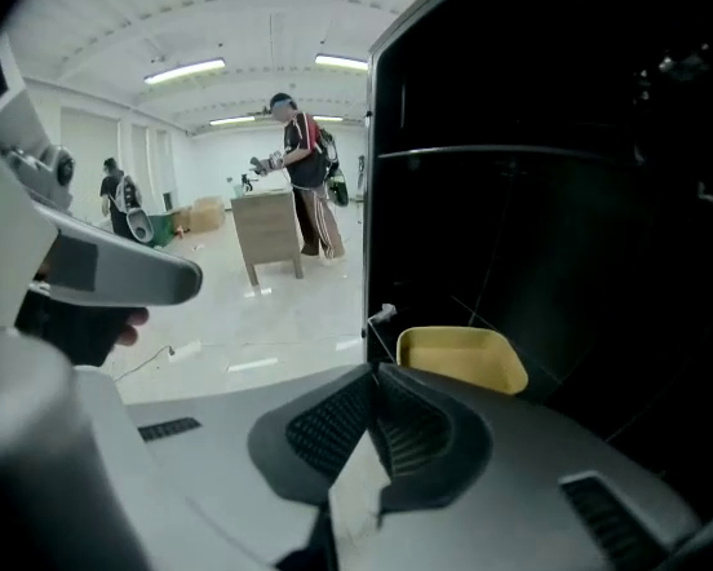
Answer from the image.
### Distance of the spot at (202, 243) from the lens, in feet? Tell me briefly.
In camera coordinates, the spot at (202, 243) has a depth of 8.9 feet.

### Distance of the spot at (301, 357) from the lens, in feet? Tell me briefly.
In camera coordinates, the spot at (301, 357) has a depth of 3.4 feet.

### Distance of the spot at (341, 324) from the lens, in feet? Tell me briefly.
In camera coordinates, the spot at (341, 324) has a depth of 4.0 feet.

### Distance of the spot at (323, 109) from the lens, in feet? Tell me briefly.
In camera coordinates, the spot at (323, 109) has a depth of 12.8 feet.

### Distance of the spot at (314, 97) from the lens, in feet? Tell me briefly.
In camera coordinates, the spot at (314, 97) has a depth of 10.9 feet.

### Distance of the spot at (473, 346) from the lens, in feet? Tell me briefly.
In camera coordinates, the spot at (473, 346) has a depth of 0.9 feet.

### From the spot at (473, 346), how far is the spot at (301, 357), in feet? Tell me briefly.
The distance from the spot at (473, 346) to the spot at (301, 357) is 3.1 feet.

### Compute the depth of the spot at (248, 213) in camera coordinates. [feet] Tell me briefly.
Relative to the camera, the spot at (248, 213) sits at a depth of 4.2 feet.

